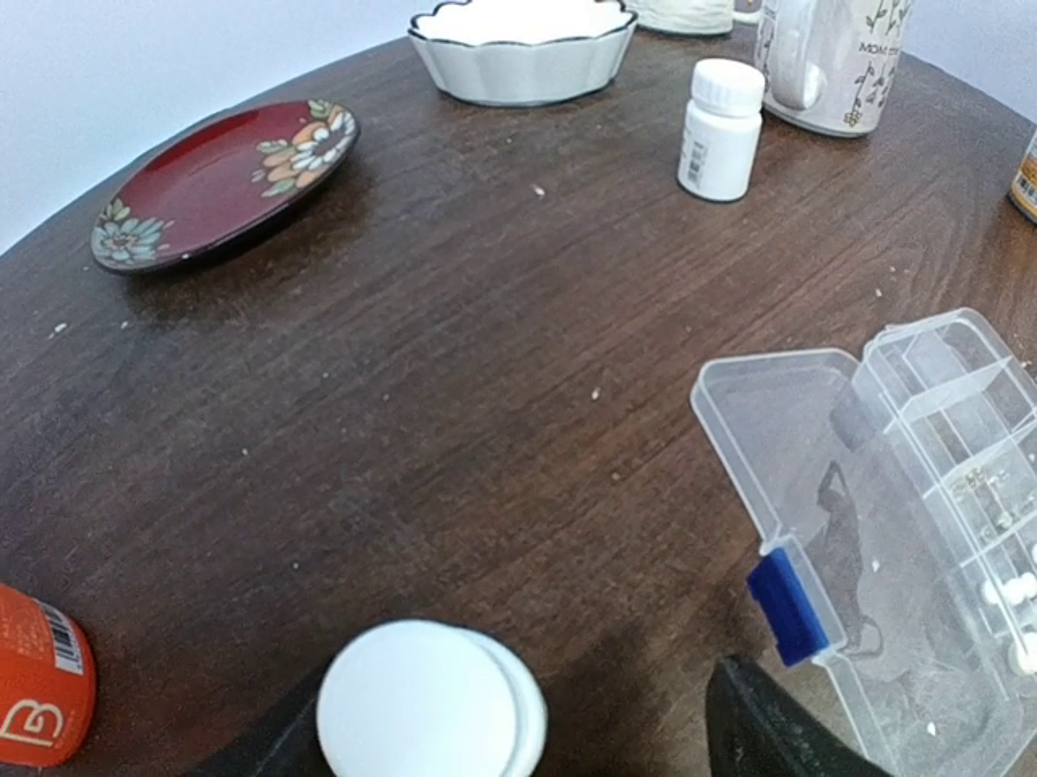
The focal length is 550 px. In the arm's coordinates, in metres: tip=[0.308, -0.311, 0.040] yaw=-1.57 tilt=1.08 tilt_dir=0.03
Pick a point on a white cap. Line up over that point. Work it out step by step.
White cap: pixel (430, 706)
Going straight down, the gripper lands at: (539, 687)
Offset right in the picture ≈ -0.013 m
Offset up in the picture ≈ -0.007 m
Picture right, in the arm's axes = (cos(yaw), sin(yaw)) = (cos(-1.57), sin(-1.57)) = (0.001, -1.000)
Picture up, in the arm's axes = (-sin(yaw), cos(yaw)) = (1.000, 0.001)
Move = offset right × picture right + offset up × picture up = -0.013 × (0.001, -1.000) + (-0.007) × (1.000, 0.001) = (-0.007, 0.013) m
Goal = tip + move = (0.308, -0.311) + (-0.007, 0.013) = (0.301, -0.298) m
Distance to move = √((-0.007)² + 0.013²) = 0.015 m
Lined up before the move (within 0.02 m)? 0.015 < 0.02, so yes
